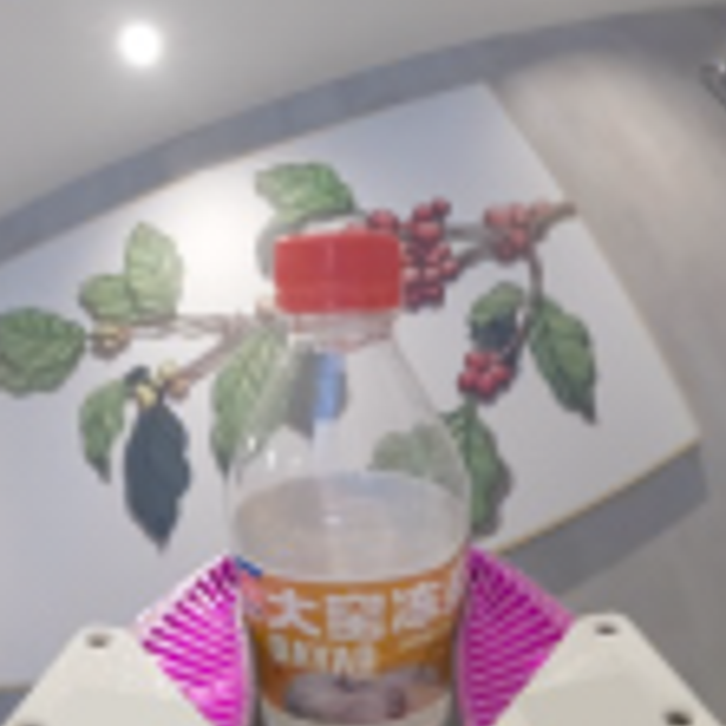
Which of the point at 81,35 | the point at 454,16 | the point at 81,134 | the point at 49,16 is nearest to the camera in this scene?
the point at 49,16

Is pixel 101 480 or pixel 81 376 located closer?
pixel 101 480

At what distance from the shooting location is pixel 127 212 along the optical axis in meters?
1.511

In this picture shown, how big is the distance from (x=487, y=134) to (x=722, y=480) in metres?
1.165

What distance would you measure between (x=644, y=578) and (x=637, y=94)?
1528mm

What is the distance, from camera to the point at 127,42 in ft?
4.138

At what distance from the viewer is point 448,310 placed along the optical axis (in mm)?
1366

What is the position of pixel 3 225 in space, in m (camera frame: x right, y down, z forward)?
(-1.171, -0.430, 1.557)

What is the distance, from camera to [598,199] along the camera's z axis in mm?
1503

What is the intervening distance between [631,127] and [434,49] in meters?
0.711

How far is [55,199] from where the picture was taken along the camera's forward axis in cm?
157.7

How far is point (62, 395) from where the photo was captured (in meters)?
1.332

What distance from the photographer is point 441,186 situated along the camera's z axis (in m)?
1.489

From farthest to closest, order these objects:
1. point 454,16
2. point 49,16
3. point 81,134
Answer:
point 454,16 → point 81,134 → point 49,16

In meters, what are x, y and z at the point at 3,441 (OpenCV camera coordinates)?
(-0.950, 0.225, 1.295)

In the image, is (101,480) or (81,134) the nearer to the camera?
(101,480)

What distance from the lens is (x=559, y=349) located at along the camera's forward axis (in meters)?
1.321

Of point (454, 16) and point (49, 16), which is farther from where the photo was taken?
point (454, 16)

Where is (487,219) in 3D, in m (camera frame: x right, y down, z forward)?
(0.330, -0.375, 1.451)

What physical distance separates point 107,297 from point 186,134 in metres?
0.604

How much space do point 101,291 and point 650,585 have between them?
158.3cm

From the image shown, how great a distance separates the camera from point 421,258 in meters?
1.418

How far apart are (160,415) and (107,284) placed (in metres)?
0.414
